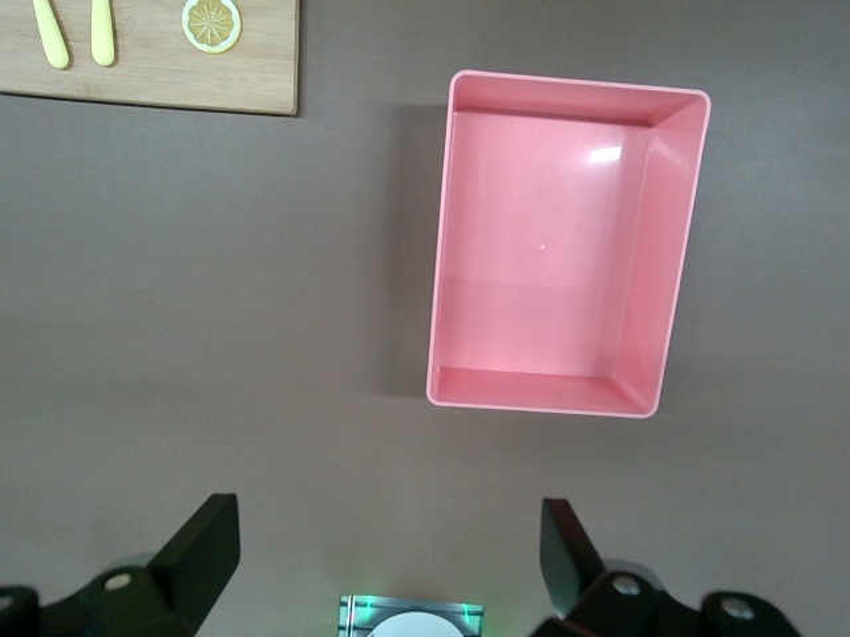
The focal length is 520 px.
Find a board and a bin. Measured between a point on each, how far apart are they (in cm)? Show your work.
Board: at (146, 80), depth ~ 53.3 cm
Bin: at (671, 239), depth ~ 50.0 cm
Offset across the image ~ 56.0 cm
Depth offset = 53.3 - 50.0 = 3.3 cm
Distance = sqrt(offset across the image**2 + depth offset**2) = sqrt(56.0**2 + 3.3**2) = 56.1 cm
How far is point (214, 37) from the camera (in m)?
0.521
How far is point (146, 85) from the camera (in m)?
0.534
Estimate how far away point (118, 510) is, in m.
0.653
